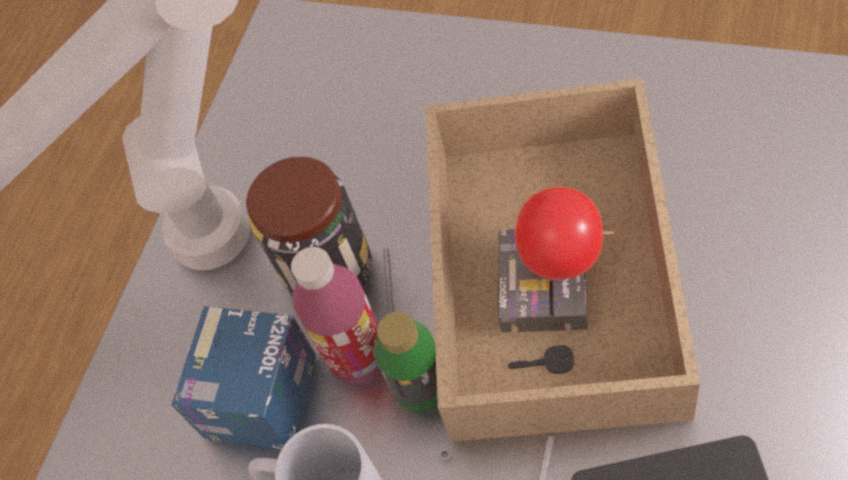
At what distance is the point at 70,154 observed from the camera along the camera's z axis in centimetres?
206.2

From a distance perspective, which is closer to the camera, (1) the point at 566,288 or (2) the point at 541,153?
(1) the point at 566,288

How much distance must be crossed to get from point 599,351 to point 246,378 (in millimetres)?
298

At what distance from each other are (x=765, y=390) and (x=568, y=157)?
287mm

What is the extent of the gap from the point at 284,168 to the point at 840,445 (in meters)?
0.50

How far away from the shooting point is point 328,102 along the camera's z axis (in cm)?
107.8

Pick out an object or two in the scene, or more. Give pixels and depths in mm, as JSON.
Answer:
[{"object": "jar", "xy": [305, 217], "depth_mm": 849}, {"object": "bottle", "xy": [407, 360], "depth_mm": 813}]

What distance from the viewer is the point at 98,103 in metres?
2.12

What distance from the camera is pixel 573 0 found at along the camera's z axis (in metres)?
2.06

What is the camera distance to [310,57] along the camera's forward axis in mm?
1115

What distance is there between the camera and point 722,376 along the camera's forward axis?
856 mm

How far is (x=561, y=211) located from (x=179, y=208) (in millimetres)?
337

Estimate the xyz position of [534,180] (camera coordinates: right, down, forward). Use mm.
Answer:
(105, -57, 983)

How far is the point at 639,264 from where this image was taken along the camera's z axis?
0.92 metres

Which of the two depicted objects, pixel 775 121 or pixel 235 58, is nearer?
pixel 775 121

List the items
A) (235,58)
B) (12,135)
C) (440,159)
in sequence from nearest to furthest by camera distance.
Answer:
(12,135)
(440,159)
(235,58)

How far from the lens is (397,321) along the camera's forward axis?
0.81 m

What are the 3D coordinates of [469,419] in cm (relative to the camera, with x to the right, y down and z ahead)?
(3.6, 14.4, 82.4)
